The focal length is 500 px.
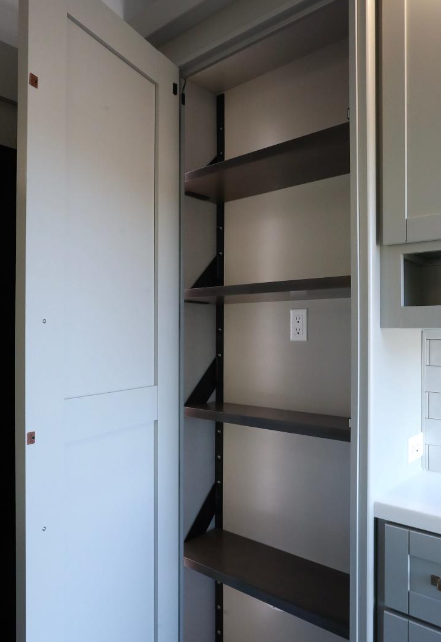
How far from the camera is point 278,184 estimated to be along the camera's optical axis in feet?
6.29

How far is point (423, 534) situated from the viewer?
125 cm

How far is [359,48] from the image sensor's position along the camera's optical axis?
1.34m

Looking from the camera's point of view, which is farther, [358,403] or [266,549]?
[266,549]

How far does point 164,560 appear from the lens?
63.7 inches

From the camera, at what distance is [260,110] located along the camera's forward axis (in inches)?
80.8

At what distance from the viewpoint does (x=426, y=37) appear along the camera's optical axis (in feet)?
4.27

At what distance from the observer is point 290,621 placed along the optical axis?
191cm

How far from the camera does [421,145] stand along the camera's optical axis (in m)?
1.30

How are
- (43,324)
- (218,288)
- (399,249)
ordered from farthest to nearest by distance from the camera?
1. (218,288)
2. (399,249)
3. (43,324)

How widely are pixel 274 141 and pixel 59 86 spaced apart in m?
1.02

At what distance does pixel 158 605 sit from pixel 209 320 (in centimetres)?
109

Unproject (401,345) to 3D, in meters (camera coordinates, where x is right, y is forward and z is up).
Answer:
(0.54, 1.52, -0.07)

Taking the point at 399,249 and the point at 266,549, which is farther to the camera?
the point at 266,549

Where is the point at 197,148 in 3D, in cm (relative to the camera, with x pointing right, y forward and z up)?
(-10, 211, 73)

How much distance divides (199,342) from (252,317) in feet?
0.81

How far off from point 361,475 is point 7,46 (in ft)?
5.23

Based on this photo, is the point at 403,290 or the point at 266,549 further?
the point at 266,549

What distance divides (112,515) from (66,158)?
0.97m

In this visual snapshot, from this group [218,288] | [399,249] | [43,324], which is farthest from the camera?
[218,288]

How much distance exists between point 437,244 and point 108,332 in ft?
2.93

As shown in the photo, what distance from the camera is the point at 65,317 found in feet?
3.99

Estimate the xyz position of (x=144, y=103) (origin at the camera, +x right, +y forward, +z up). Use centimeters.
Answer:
(-24, 156, 68)
